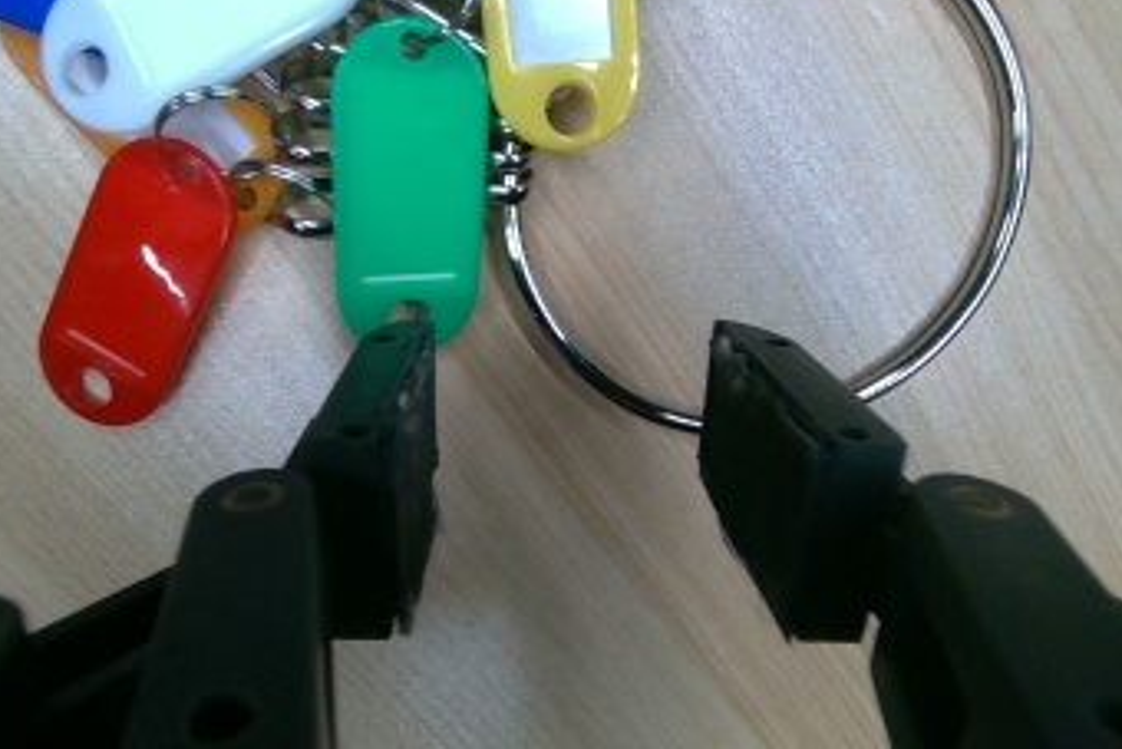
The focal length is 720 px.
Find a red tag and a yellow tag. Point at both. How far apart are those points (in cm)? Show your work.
Red tag: at (133, 278), depth ~ 10.5 cm
Yellow tag: at (565, 37), depth ~ 9.9 cm
Difference across the image ~ 7.1 cm
Depth difference = 10.5 - 9.9 = 0.6 cm
Total distance = sqrt(difference across the image**2 + depth difference**2) = sqrt(7.1**2 + 0.6**2) = 7.1 cm
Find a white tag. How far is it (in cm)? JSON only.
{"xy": [202, 24], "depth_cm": 9.4}
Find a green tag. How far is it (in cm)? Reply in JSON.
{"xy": [414, 179], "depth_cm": 10.2}
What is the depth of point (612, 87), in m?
0.101
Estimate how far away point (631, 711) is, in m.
0.139
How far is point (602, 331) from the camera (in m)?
0.122
